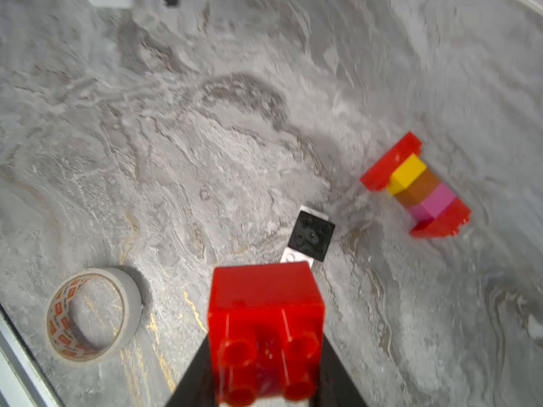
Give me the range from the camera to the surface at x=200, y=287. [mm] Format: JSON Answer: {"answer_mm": 269}
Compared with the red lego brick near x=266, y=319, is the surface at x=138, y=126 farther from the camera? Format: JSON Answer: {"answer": true}
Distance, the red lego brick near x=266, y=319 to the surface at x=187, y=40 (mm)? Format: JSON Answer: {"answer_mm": 370}
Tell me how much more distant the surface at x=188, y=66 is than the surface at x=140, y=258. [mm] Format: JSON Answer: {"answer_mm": 44}
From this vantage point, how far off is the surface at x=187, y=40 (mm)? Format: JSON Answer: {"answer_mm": 328}
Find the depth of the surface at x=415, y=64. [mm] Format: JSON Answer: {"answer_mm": 315}
